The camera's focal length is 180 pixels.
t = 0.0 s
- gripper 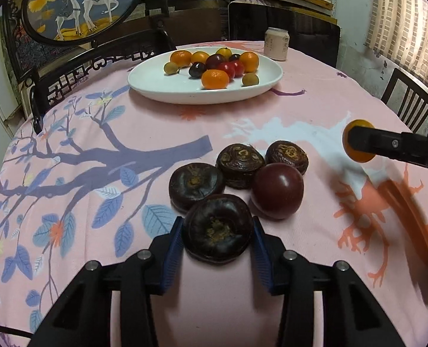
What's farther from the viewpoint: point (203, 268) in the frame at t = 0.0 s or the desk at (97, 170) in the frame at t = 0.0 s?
the desk at (97, 170) in the frame at t = 0.0 s
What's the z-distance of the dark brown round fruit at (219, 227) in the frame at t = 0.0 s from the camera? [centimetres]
10.0 cm
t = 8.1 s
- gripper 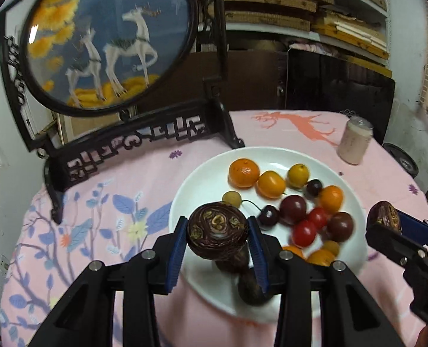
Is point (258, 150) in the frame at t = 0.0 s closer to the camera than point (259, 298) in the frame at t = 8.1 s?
nope
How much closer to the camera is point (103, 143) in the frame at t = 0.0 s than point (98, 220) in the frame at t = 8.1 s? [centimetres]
4.7 cm
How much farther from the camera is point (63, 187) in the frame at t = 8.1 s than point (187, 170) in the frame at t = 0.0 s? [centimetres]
14.0 cm
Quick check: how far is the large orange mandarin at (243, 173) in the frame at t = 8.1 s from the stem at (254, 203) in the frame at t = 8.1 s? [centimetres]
4.5 cm
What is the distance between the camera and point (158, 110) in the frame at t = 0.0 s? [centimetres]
22.4 cm
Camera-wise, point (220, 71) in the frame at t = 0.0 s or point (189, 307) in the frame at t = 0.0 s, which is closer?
point (189, 307) in the frame at t = 0.0 s
